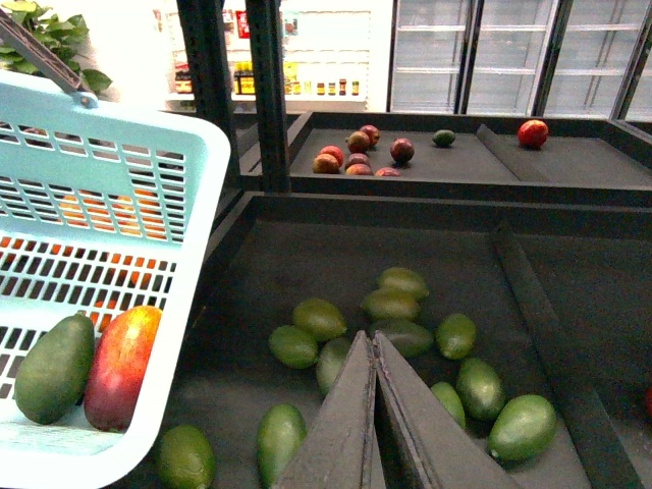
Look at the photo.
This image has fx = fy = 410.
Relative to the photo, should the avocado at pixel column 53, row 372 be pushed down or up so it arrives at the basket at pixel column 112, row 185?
Up
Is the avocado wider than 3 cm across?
Yes
